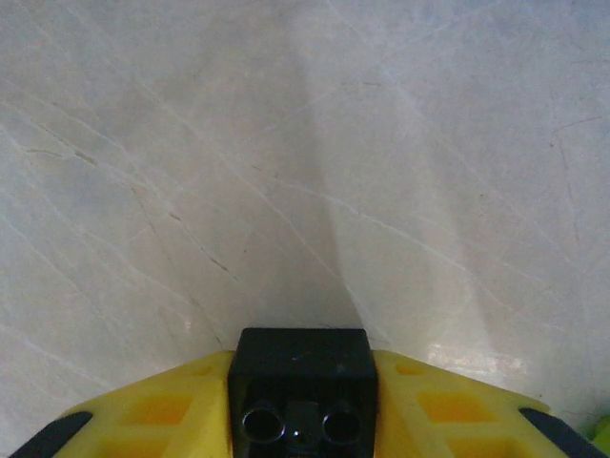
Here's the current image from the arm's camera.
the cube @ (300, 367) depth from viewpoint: 0.080 m
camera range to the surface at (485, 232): 0.086 m
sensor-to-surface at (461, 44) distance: 0.075 m
